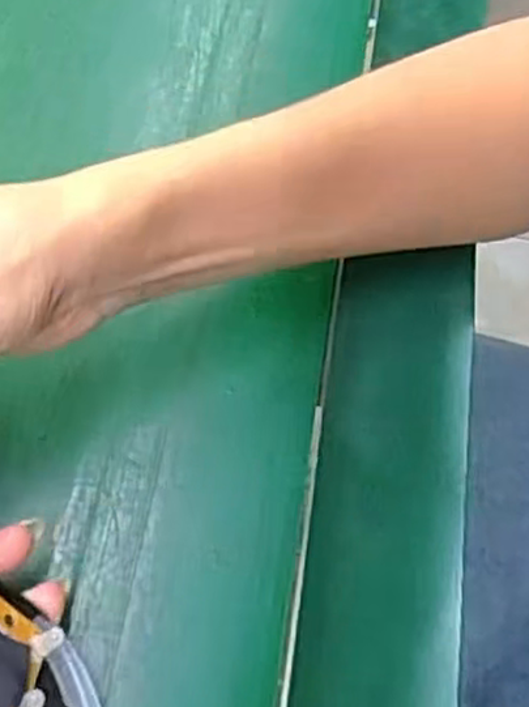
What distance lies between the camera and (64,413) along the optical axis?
384 mm

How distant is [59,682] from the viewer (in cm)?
26.9

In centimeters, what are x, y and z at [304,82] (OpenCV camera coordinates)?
(1.9, -12.6, 39.8)

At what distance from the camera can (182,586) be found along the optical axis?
30.1 centimetres

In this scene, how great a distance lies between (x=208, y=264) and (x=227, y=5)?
19.0cm

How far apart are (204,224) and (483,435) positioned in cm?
21.1

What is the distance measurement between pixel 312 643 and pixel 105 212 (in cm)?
14.9

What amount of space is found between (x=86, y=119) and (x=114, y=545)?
0.613 ft

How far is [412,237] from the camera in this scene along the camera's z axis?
0.332 metres

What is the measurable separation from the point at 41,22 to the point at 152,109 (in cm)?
7.6

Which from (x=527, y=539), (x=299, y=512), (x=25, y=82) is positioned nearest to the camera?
(x=299, y=512)

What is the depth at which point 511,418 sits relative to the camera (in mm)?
429

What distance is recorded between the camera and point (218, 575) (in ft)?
1.001

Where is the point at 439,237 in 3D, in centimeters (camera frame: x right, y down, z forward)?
(6.4, -4.5, 33.8)

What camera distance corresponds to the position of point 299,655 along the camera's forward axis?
29.2 centimetres

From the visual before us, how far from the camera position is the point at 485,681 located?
0.414 meters

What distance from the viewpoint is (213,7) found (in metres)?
0.408

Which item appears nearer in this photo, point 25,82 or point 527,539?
point 25,82

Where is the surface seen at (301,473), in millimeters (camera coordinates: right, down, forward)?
(11, 41, 325)

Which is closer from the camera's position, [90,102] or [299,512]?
[299,512]

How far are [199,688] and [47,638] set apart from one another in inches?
2.26

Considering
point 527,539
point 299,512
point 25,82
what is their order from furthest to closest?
point 527,539 → point 25,82 → point 299,512
